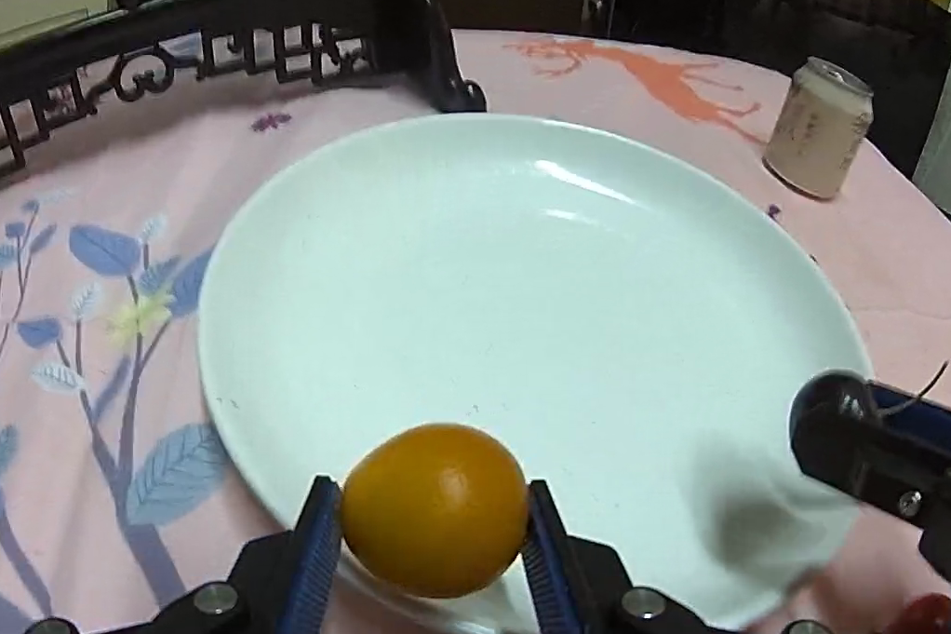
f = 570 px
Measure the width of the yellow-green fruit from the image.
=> About 4 centimetres.
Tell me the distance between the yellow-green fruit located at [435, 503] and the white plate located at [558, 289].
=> About 16 centimetres.
